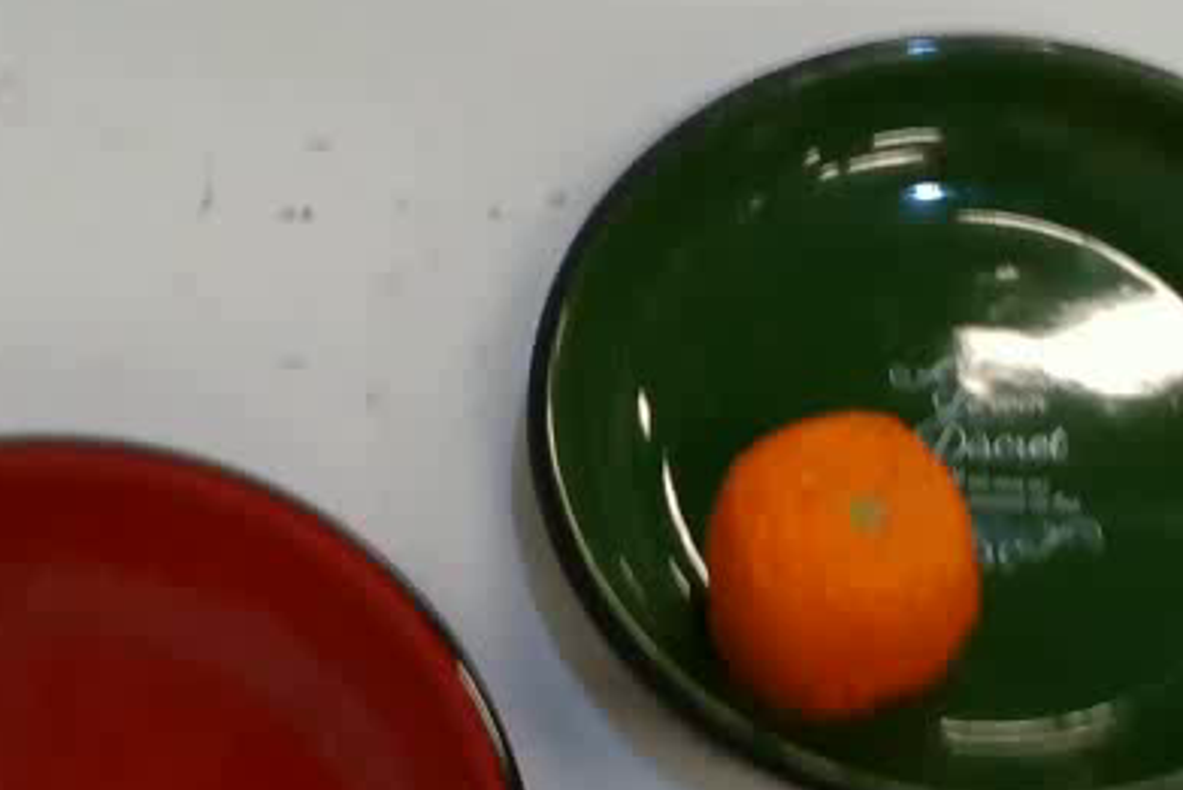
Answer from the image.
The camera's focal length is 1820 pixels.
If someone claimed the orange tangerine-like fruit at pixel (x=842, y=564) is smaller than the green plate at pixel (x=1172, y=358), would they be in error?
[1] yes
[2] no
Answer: [2]
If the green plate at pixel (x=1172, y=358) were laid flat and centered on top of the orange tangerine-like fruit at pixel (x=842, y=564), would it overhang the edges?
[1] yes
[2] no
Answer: [1]
